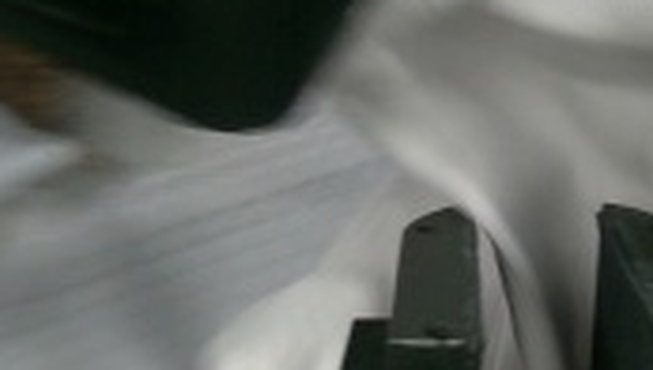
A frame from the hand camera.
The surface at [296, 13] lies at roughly 79 millimetres from the camera.
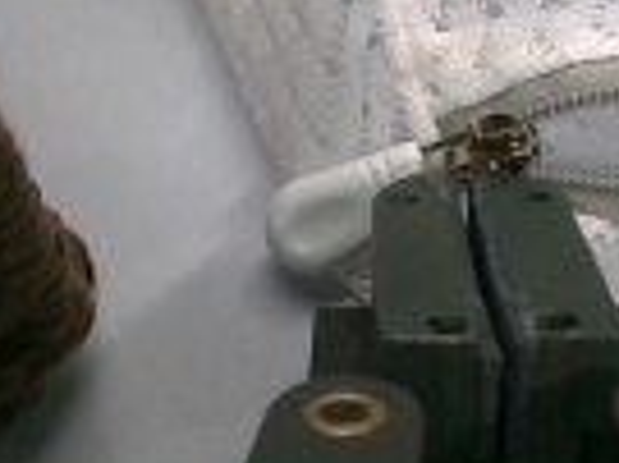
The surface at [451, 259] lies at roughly 89 millimetres from the camera.
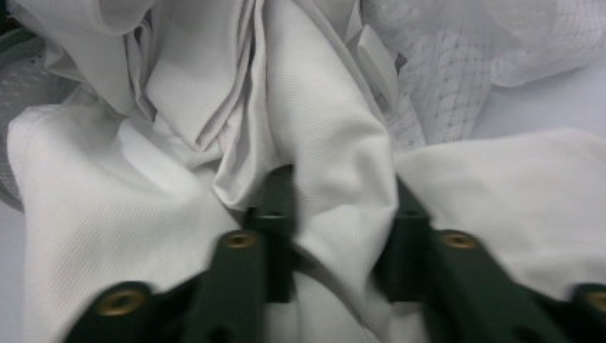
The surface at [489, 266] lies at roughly 62 millimetres from the camera.
